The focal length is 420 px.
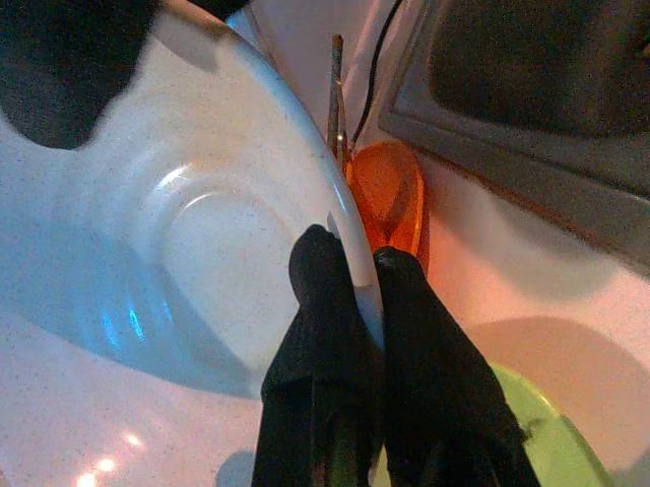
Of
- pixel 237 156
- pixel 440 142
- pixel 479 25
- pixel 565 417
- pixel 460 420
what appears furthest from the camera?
pixel 479 25

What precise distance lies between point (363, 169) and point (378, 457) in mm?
343

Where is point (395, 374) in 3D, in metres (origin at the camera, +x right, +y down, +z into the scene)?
(0.011, 0.020, 0.064)

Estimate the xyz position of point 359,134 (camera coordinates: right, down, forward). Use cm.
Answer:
(3.9, -13.0, 46.9)

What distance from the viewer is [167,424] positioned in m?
0.161

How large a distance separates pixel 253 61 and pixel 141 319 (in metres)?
0.128

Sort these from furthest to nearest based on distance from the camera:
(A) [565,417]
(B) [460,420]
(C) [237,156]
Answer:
(A) [565,417] → (C) [237,156] → (B) [460,420]

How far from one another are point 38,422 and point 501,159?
251 millimetres

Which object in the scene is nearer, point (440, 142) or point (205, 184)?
point (205, 184)

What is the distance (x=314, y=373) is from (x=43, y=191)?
0.440ft

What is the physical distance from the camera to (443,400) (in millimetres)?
60

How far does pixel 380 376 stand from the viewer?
6.7cm

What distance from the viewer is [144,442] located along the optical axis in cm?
16.0

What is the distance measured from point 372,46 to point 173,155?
38.9 cm

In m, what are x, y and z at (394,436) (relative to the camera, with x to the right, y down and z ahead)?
(0.011, 0.029, 0.063)

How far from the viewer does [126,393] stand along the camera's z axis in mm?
166

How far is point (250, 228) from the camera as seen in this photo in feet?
0.425

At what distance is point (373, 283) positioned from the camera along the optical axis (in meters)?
0.072

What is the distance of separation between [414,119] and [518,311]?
0.712 feet

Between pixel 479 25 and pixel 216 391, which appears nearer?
pixel 216 391

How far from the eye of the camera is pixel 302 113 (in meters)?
0.070

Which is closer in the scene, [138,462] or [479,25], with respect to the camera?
[138,462]

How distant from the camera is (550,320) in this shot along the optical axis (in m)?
0.175
